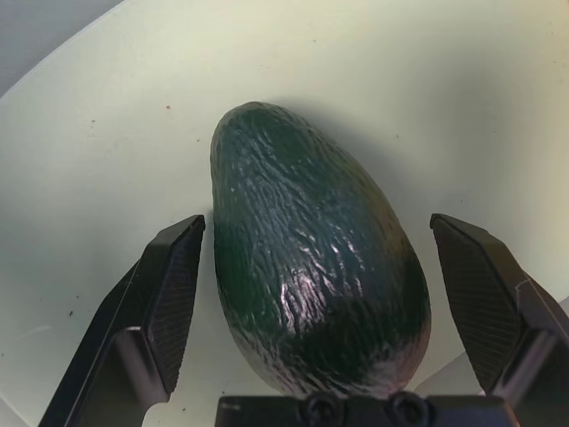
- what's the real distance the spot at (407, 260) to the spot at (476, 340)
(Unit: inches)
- 1.0 inches
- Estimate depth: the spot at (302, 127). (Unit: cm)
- 11.1 centimeters
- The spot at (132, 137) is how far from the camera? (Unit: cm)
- 12.8 centimeters
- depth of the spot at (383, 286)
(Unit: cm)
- 9.2 centimeters
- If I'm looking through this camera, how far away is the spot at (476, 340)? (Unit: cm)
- 9.4 centimeters
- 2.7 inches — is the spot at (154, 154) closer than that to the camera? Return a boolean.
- false
